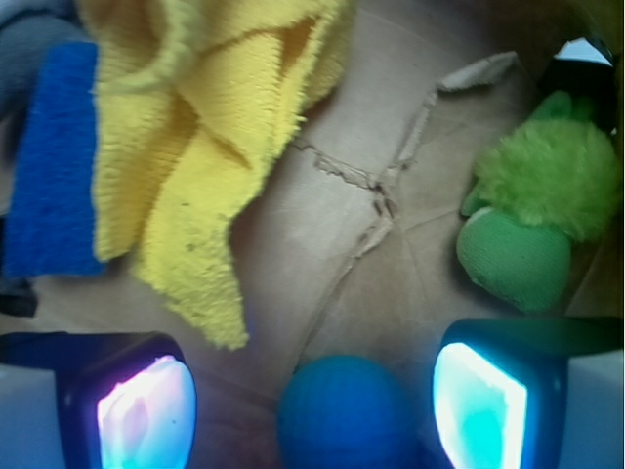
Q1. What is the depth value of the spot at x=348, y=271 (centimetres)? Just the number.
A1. 11.8

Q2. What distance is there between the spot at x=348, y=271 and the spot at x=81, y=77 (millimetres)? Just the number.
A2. 100

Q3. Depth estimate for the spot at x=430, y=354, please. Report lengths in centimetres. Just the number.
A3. 11.9

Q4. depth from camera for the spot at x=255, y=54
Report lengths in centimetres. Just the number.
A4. 8.7

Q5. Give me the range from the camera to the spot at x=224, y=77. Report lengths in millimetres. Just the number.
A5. 84

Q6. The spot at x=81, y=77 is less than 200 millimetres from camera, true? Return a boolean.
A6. True

